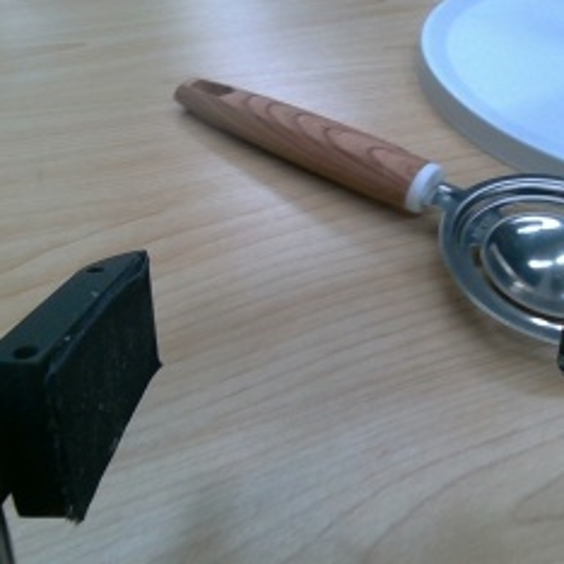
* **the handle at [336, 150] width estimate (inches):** 0.7
